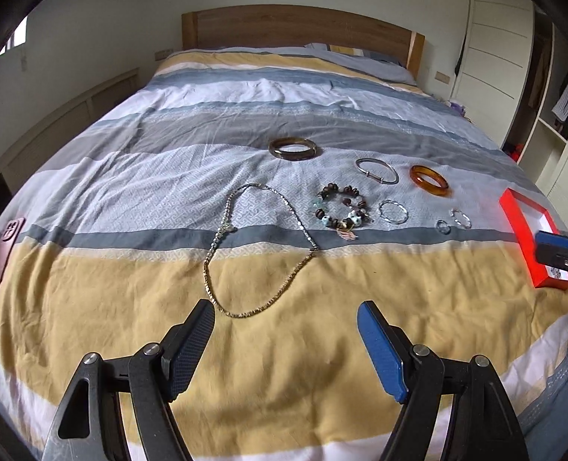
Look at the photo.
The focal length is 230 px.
What distance is the spot at <252, 181> from the camera at? Give it in mm. No need to be exact. Format: JSON
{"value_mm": 275}

How far into the scene is the spot at <290, 359>, counting from the camera? Give it in mm. No need to be exact. Format: JSON
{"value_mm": 142}

Which is more close to camera, the spot at <115, 146> or the spot at <315, 226>? Format: JSON
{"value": "spot at <315, 226>"}

From the camera's point of view, is the spot at <265, 288> or the spot at <177, 403> farther away? Format: JSON
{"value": "spot at <265, 288>"}

If I'm looking through this camera, how far away is the spot at <119, 264>? Give it in mm. No need to be exact. Format: JSON
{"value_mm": 183}

